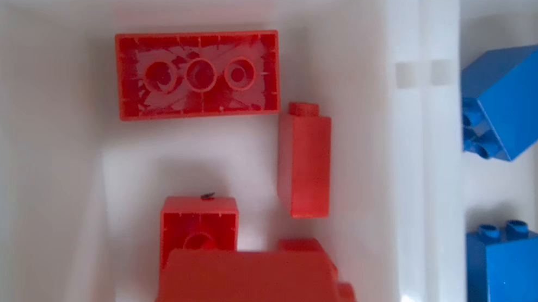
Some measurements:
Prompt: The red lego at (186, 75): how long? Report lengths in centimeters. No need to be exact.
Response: 6 centimetres

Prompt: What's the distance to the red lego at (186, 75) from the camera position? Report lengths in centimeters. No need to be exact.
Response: 15 centimetres

